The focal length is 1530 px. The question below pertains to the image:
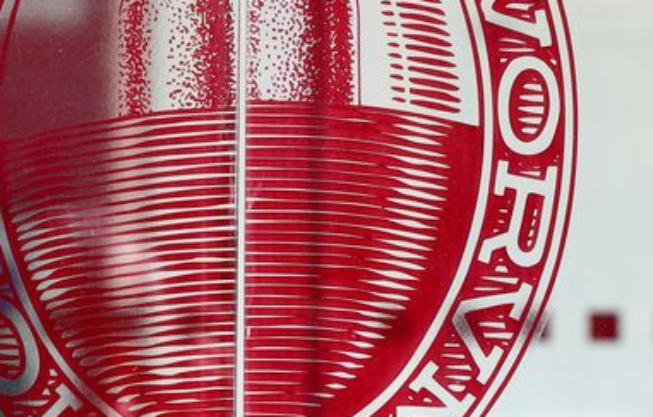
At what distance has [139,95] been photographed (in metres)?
2.81

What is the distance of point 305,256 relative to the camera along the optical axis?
2.82 metres

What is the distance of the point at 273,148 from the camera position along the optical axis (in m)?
2.81

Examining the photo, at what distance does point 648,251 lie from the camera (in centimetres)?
286

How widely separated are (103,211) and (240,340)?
0.35 metres

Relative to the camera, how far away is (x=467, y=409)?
283 centimetres

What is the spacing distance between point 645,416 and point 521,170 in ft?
1.72

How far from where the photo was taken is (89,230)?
281 centimetres

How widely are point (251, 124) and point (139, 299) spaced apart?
0.38 metres

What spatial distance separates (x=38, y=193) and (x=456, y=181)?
77 centimetres

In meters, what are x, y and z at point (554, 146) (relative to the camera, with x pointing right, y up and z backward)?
(0.42, 0.11, -2.82)

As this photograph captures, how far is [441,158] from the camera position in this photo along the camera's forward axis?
2808mm

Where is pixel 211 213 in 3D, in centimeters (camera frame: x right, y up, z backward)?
(-21, -1, -281)

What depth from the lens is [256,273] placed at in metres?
2.82

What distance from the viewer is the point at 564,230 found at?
2831 mm

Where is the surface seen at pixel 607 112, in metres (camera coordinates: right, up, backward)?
(0.52, 0.18, -2.85)

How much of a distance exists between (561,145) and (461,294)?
0.33 metres

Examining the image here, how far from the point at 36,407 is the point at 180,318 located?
0.31 metres
